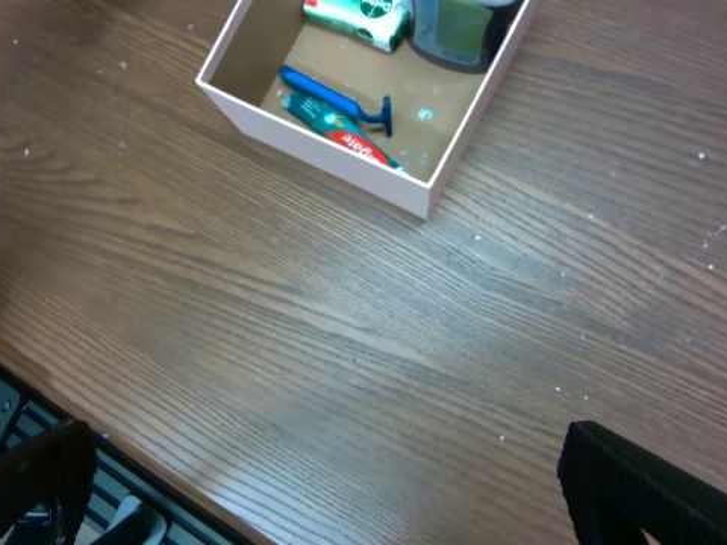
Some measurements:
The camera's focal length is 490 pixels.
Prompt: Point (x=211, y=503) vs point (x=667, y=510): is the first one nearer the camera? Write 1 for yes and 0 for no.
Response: 0

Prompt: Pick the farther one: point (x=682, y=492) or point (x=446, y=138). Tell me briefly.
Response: For point (x=682, y=492) versus point (x=446, y=138), the deeper object is point (x=446, y=138).

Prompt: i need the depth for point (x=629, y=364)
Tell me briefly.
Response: The camera sees point (x=629, y=364) at a depth of 39.1 centimeters.

